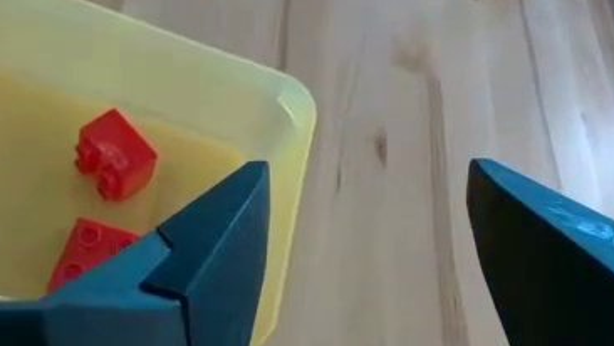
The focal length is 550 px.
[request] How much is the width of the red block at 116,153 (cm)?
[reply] About 4 centimetres
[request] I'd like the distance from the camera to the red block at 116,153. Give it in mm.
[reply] About 246 millimetres
